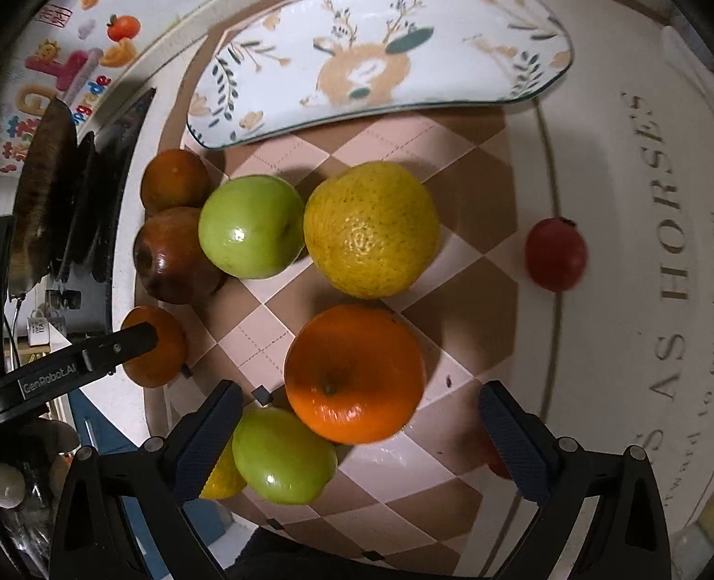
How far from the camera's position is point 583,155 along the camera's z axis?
10.9 cm

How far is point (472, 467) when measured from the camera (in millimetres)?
126

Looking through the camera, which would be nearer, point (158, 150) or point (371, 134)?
point (371, 134)

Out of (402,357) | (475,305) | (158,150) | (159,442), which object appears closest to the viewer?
(159,442)

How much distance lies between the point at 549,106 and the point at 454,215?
0.097 metres

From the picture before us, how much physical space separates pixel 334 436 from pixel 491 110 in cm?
18.5

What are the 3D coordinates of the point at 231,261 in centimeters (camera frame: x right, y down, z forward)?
(-5.9, -1.4, 12.6)

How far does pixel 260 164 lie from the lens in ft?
0.580

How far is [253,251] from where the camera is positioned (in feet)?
0.404

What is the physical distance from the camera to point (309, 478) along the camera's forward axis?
116 mm

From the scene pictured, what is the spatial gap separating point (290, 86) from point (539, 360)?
0.754 ft

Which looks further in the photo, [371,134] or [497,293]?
[371,134]

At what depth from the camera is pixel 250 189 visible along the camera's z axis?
12.2 centimetres

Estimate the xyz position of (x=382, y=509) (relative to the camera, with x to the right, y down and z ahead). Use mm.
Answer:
(16, 137, 142)

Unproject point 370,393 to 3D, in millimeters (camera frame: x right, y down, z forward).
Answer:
(5, 39, 104)

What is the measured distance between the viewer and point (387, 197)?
96 millimetres

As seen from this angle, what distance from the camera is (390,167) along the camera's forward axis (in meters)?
0.103

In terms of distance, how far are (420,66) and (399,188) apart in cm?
10.8

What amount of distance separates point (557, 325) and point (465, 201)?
7.8cm

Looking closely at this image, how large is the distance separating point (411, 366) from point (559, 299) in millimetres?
82

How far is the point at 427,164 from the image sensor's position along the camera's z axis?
14.0 cm

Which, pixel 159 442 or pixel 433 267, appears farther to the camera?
pixel 433 267

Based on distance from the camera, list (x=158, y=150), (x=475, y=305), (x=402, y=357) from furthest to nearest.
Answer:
(x=158, y=150) → (x=475, y=305) → (x=402, y=357)
